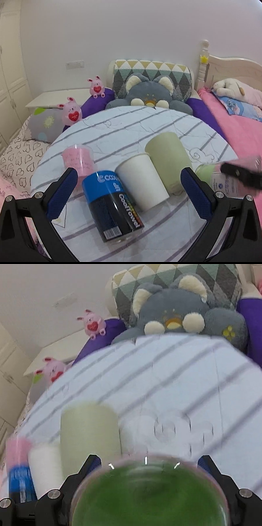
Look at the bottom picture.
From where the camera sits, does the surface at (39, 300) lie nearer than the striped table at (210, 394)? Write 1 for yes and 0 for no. 0
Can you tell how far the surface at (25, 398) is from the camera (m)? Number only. 1.814
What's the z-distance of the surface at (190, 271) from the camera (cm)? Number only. 66.9
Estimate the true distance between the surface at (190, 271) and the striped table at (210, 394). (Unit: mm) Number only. 763
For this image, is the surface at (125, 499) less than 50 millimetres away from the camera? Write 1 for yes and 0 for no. 0
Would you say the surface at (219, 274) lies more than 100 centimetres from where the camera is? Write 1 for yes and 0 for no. 0
